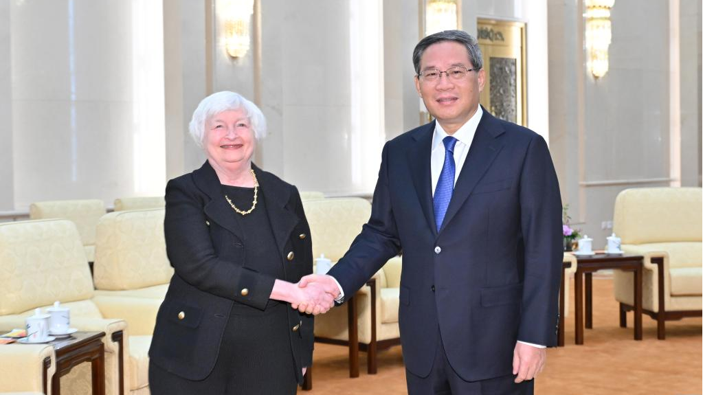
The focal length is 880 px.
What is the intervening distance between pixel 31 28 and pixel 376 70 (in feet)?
12.7

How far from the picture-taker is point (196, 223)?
265 centimetres

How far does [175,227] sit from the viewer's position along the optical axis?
8.76 ft

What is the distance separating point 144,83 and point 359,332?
3797 mm

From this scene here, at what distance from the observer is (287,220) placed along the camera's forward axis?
2771mm

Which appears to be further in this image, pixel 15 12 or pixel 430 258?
pixel 15 12

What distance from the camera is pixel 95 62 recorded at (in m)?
8.08

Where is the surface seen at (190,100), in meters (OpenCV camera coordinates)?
(-1.49, -0.89, 8.13)

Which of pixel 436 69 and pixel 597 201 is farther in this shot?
pixel 597 201

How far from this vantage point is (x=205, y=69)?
8.28 m

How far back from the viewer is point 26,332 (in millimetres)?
3814

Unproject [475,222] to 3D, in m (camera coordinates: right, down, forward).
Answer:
(0.35, 0.07, 2.50)

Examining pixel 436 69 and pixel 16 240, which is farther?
pixel 16 240

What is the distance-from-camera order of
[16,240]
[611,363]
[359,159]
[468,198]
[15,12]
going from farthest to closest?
[359,159] > [15,12] > [611,363] > [16,240] > [468,198]

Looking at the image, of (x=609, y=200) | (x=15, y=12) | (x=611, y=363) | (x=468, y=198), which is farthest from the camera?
(x=609, y=200)

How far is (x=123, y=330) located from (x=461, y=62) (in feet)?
7.62

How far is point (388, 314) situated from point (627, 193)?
2883 millimetres

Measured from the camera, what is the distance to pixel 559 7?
11.3 m

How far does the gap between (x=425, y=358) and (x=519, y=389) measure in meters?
0.29

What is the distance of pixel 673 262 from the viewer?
7.45 metres

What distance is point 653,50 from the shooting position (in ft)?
40.3

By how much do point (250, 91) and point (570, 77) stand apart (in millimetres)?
4671

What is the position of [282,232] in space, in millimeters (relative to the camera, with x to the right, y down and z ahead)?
(-213, 109, 2740)
